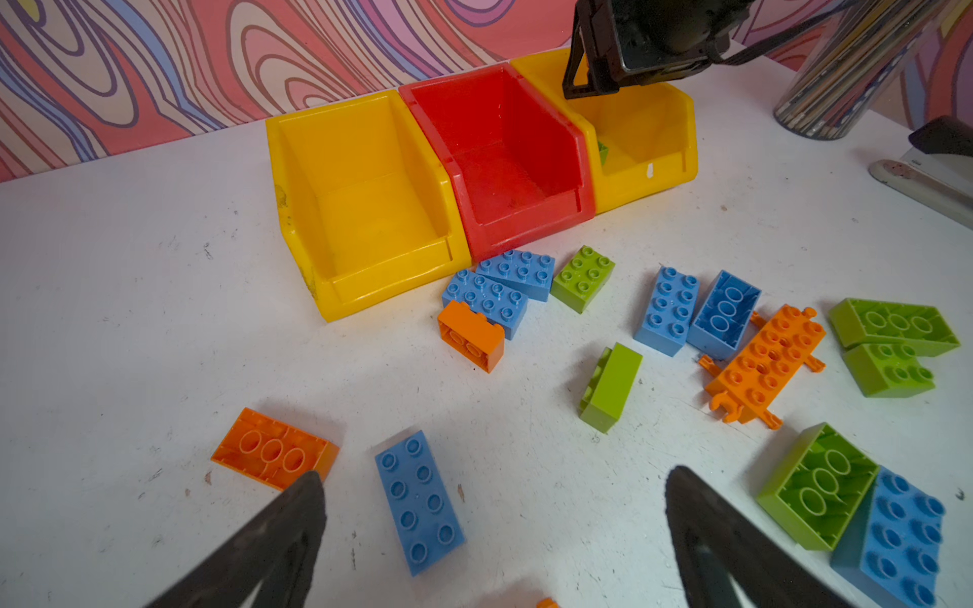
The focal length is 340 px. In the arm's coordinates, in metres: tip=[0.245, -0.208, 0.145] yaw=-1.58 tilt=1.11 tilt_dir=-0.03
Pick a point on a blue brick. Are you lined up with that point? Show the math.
Blue brick: at (427, 524)
Where the gripper would land if lowered vertically: (481, 534)
Gap right in the picture ≈ -0.031 m
Gap up in the picture ≈ 0.004 m
Picture right, in the arm's axes = (cos(yaw), sin(yaw)) = (cos(-1.58), sin(-1.58)) = (-0.009, -1.000)
Picture up, in the arm's axes = (-sin(yaw), cos(yaw)) = (1.000, -0.009)
Move = gap right × picture right + gap up × picture up = -0.031 × (-0.009, -1.000) + 0.004 × (1.000, -0.009) = (0.004, 0.031) m
New position = tip + move = (0.245, -0.208) + (0.004, 0.031) = (0.249, -0.177) m
Distance to move = √(0.004² + 0.031²) = 0.031 m
Lined up (within 0.02 m)? 0.031 ≥ 0.02, so no
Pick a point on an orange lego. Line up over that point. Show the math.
Orange lego: at (268, 450)
Where the gripper would land if lowered vertically: (481, 534)
Gap right in the picture ≈ -0.134 m
Gap up in the picture ≈ 0.041 m
Picture right, in the arm's axes = (cos(yaw), sin(yaw)) = (cos(-1.58), sin(-1.58)) = (-0.009, -1.000)
Picture up, in the arm's axes = (-sin(yaw), cos(yaw)) = (1.000, -0.009)
Move = gap right × picture right + gap up × picture up = -0.134 × (-0.009, -1.000) + 0.041 × (1.000, -0.009) = (0.042, 0.134) m
New position = tip + move = (0.245, -0.208) + (0.042, 0.134) = (0.287, -0.074) m
Distance to move = √(0.042² + 0.134²) = 0.140 m
Lined up before the move (within 0.02 m)? 0.140 ≥ 0.02, so no
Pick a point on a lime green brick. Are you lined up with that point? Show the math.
Lime green brick: at (812, 495)
Where the gripper would land if lowered vertically: (481, 534)
Gap right in the picture ≈ 0.191 m
Gap up in the picture ≈ 0.015 m
Picture right, in the arm's axes = (cos(yaw), sin(yaw)) = (cos(-1.58), sin(-1.58)) = (-0.009, -1.000)
Picture up, in the arm's axes = (-sin(yaw), cos(yaw)) = (1.000, -0.009)
Move = gap right × picture right + gap up × picture up = 0.191 × (-0.009, -1.000) + 0.015 × (1.000, -0.009) = (0.013, -0.191) m
New position = tip + move = (0.245, -0.208) + (0.013, -0.191) = (0.258, -0.399) m
Distance to move = √(0.013² + (-0.191)²) = 0.191 m
Lined up (within 0.02 m)? 0.191 ≥ 0.02, so no
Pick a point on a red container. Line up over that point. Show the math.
Red container: at (508, 146)
Where the gripper would land if lowered vertically: (481, 534)
Gap right in the picture ≈ 0.029 m
Gap up in the picture ≈ 0.357 m
Picture right, in the arm's axes = (cos(yaw), sin(yaw)) = (cos(-1.58), sin(-1.58)) = (-0.009, -1.000)
Picture up, in the arm's axes = (-sin(yaw), cos(yaw)) = (1.000, -0.009)
Move = gap right × picture right + gap up × picture up = 0.029 × (-0.009, -1.000) + 0.357 × (1.000, -0.009) = (0.357, -0.032) m
New position = tip + move = (0.245, -0.208) + (0.357, -0.032) = (0.602, -0.240) m
Distance to move = √(0.357² + (-0.032)²) = 0.358 m
Lined up before the move (within 0.02 m)? 0.358 ≥ 0.02, so no
